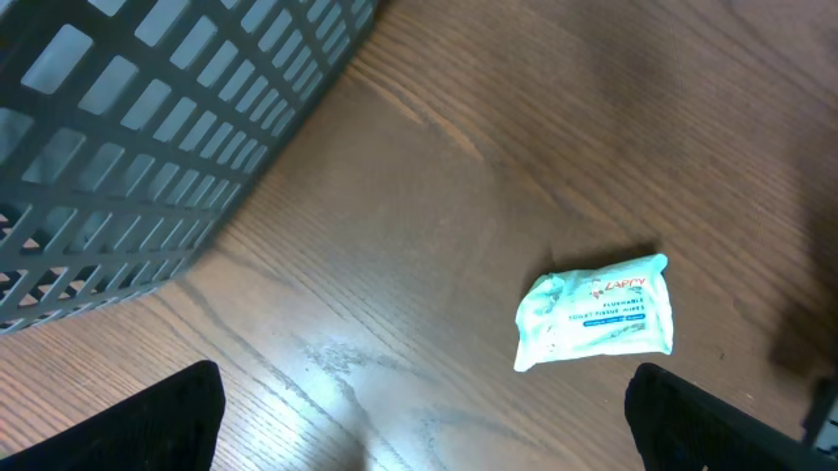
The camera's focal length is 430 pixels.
Is the pale teal plastic packet at [592, 312] less than 20 centimeters from where the fingers end? Answer yes or no.
Answer: no
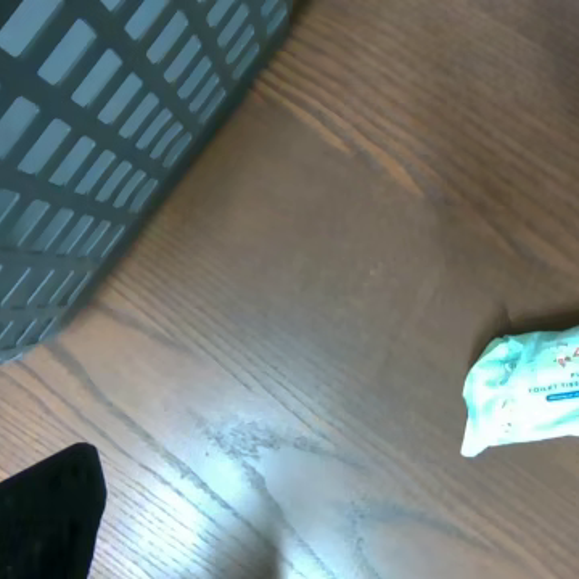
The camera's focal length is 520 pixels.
Is the teal wipes packet at [557, 383] less than 47 centimeters from where the fingers end? Answer yes or no.
Answer: yes
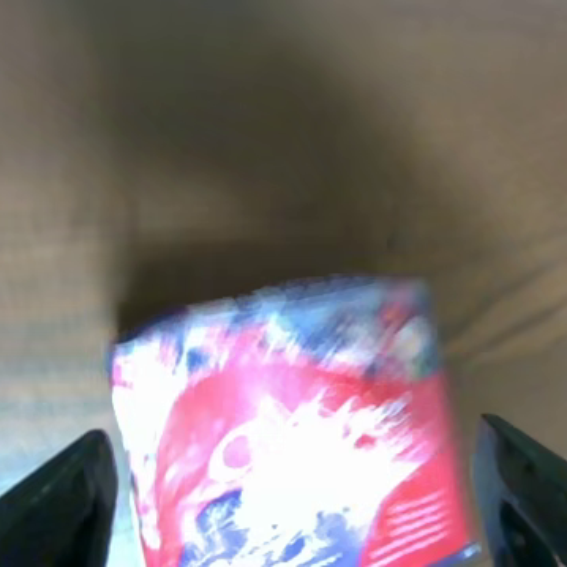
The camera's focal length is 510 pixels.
Is the packet at [291, 480] less than 6 centimeters from where the fingers end? Answer yes or no.
Answer: no
